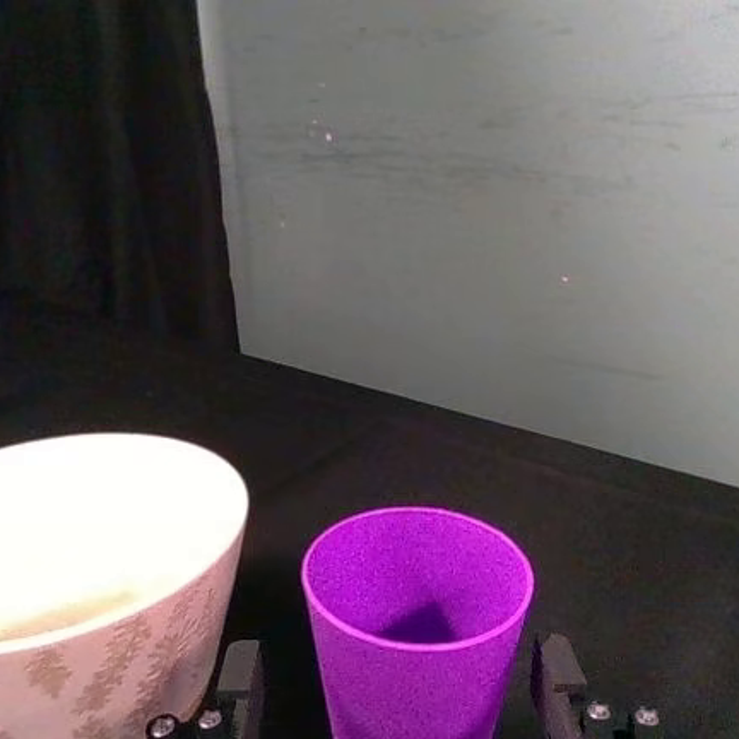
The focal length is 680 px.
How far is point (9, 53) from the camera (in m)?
0.749
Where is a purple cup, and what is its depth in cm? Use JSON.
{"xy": [418, 591], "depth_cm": 22.0}
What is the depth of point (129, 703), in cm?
19.6
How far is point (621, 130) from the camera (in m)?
0.622
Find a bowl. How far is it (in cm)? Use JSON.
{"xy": [31, 597], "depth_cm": 27.3}
